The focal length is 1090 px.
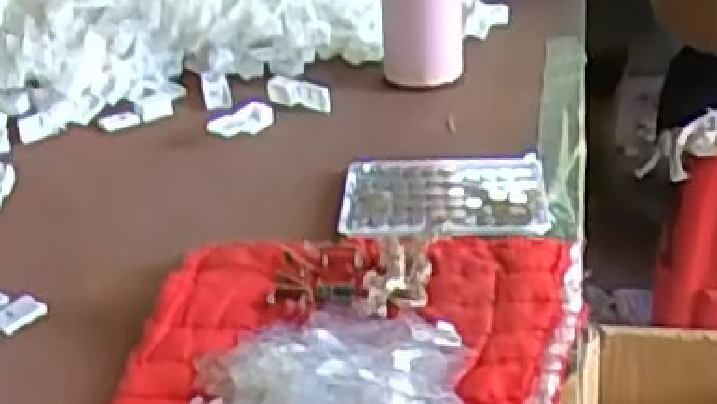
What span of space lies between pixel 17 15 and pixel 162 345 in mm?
443

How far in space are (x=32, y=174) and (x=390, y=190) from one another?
26.3 centimetres

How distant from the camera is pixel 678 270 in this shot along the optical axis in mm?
1613

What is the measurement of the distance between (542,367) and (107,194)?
38.2cm

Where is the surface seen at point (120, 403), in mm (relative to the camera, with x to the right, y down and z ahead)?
(-115, 98, 541)

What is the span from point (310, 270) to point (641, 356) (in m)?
0.41

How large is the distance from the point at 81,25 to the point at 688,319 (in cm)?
108.0

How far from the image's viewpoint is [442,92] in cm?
85.5

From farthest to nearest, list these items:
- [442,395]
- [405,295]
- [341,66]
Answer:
[341,66]
[405,295]
[442,395]

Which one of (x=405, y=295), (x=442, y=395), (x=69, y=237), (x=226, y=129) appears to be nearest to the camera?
(x=442, y=395)

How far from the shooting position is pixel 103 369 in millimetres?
569

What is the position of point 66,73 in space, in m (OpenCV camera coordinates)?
(-0.230, -0.102, 0.883)

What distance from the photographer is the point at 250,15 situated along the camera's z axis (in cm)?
97.1

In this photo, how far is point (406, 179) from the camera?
0.73 metres

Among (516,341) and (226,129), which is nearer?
(516,341)

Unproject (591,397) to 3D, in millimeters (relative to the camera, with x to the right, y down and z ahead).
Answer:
(205, 172, 954)

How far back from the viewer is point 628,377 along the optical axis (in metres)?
0.94

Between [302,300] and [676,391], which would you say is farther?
[676,391]

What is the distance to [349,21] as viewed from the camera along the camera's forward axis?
98.4cm

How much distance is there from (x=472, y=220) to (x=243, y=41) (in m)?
0.35

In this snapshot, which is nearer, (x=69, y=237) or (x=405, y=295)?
(x=405, y=295)

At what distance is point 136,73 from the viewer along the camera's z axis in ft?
2.99

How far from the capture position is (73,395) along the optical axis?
1.830 feet
